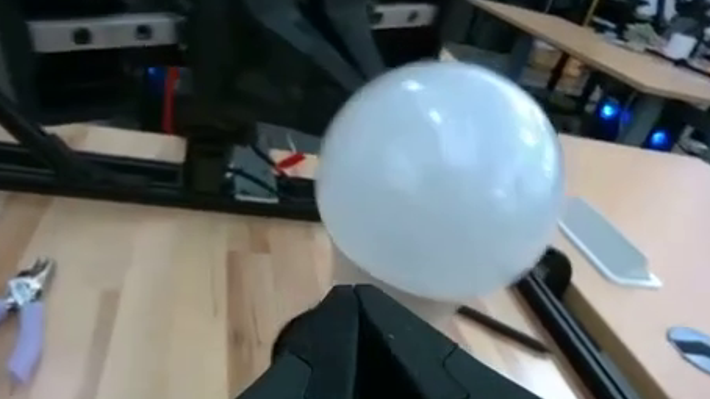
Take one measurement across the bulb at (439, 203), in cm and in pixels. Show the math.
Physical size ≈ 6.3 cm
Edges: (439, 63), (439, 299)
Apparent size = 299 - 63 = 236 px
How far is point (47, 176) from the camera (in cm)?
53.3
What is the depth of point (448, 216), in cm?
11.9
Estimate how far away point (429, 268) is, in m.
0.123
